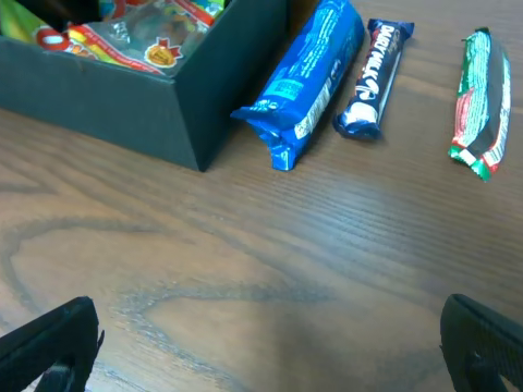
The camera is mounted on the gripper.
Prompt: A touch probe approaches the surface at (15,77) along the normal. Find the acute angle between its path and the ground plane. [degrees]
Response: 4 deg

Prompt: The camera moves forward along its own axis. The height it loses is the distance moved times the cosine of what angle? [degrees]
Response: 33 deg

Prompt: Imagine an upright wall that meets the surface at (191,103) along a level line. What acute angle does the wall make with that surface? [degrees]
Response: 1 deg

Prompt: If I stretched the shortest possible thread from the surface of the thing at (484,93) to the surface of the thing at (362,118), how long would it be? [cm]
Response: 4.2 centimetres

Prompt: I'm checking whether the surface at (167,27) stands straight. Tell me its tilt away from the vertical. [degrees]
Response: 67 deg

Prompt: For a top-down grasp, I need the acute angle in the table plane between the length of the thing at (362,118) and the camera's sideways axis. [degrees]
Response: 67 deg

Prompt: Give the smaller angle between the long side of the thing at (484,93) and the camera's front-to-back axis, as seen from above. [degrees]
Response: 24 deg

